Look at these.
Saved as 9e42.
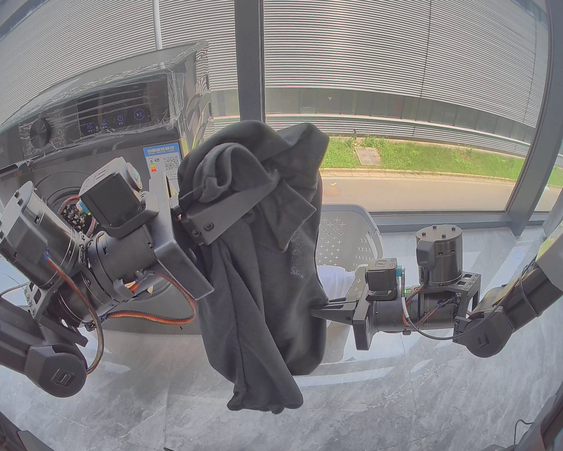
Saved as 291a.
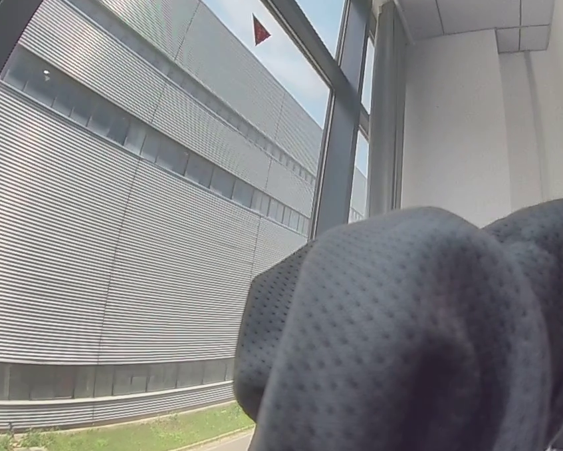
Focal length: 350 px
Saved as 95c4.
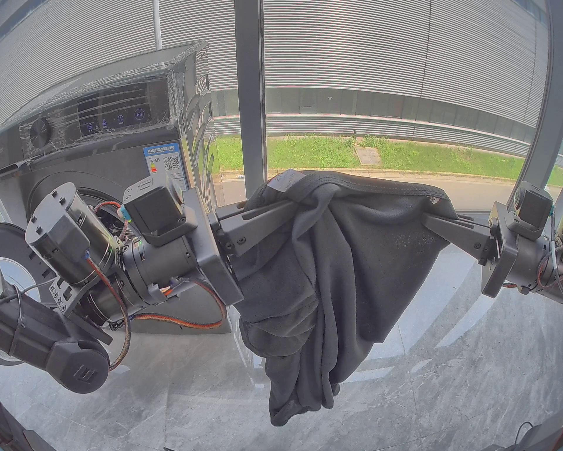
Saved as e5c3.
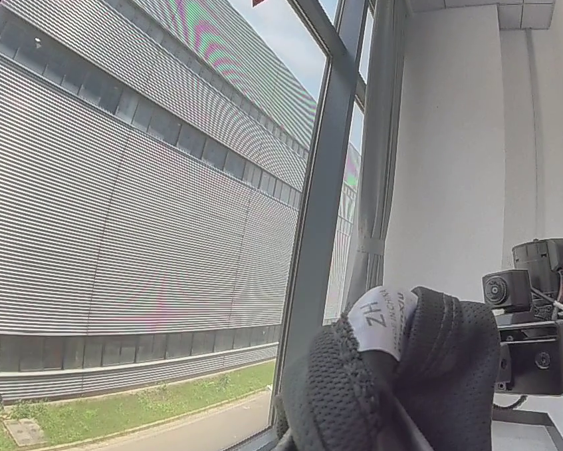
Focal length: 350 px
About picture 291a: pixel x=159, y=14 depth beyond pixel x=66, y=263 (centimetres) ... 14.0
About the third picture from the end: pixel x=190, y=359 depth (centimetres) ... 98.3
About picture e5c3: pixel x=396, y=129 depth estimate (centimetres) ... 189.0
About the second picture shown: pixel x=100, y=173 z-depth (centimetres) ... 77.3
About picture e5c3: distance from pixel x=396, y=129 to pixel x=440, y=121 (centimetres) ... 31.8
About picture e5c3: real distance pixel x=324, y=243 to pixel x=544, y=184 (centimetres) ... 143.9
